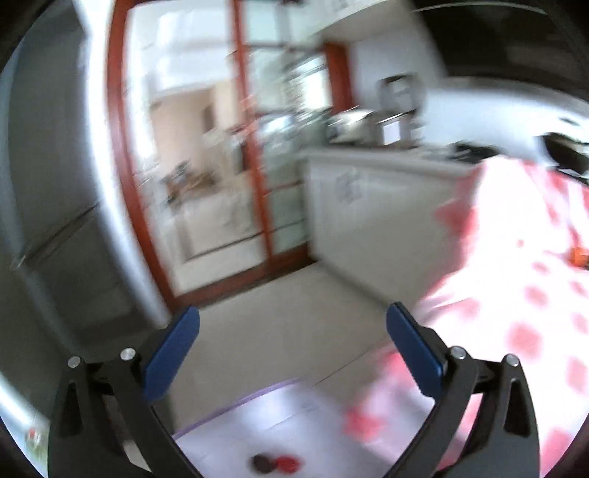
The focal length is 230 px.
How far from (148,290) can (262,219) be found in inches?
33.47

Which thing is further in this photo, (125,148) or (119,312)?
(119,312)

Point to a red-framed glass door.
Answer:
(191, 166)

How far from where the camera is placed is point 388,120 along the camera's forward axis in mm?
884

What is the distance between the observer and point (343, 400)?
28.14 inches

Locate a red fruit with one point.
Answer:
[286, 462]

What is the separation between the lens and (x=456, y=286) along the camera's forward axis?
0.791 ft

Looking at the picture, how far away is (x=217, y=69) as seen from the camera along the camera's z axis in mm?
1017

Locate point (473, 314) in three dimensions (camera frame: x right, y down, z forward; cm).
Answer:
(22.9, 9.1, 21.0)

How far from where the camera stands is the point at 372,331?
1009mm

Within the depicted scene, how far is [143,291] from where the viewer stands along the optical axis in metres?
1.051

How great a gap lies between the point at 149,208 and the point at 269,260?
34.67 inches

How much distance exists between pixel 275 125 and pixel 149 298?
131.2cm

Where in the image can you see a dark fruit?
(262, 463)

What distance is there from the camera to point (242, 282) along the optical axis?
1.532 m

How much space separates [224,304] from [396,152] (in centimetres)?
126.9

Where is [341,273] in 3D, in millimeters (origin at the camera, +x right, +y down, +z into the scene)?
(318, 203, 1473)

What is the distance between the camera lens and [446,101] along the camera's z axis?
0.820 m

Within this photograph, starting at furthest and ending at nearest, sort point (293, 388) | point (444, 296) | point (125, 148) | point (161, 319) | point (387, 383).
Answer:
point (161, 319) > point (125, 148) > point (293, 388) > point (444, 296) > point (387, 383)
